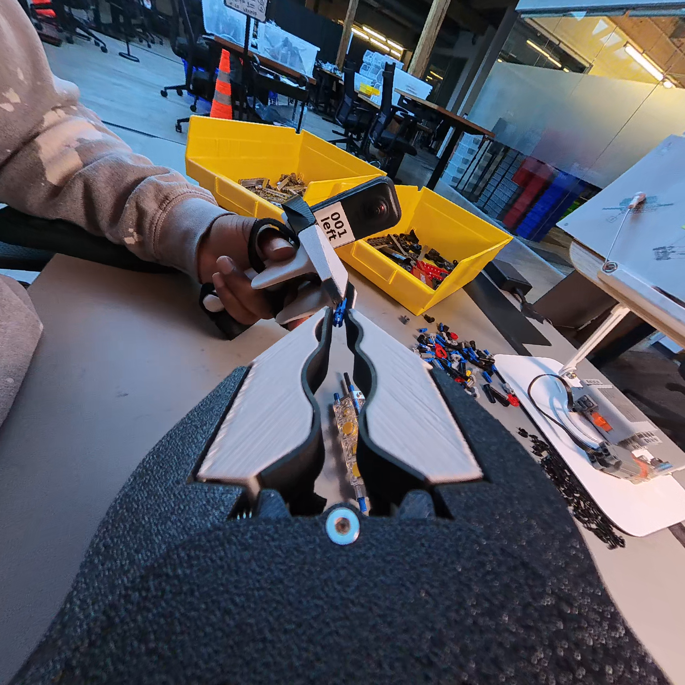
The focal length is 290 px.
what depth is the white board @ [619, 501] at Answer: Around 290 mm.
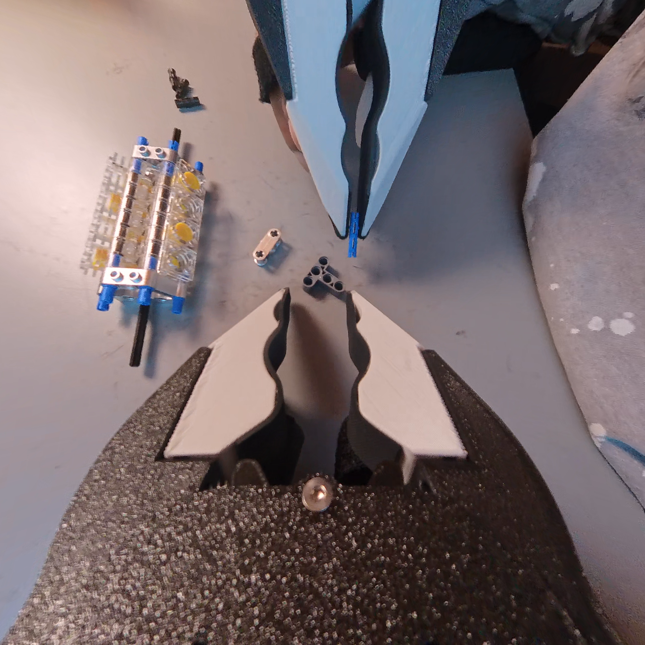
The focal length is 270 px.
what depth is the grey angled beam @ [323, 276] at Answer: Around 159 mm.
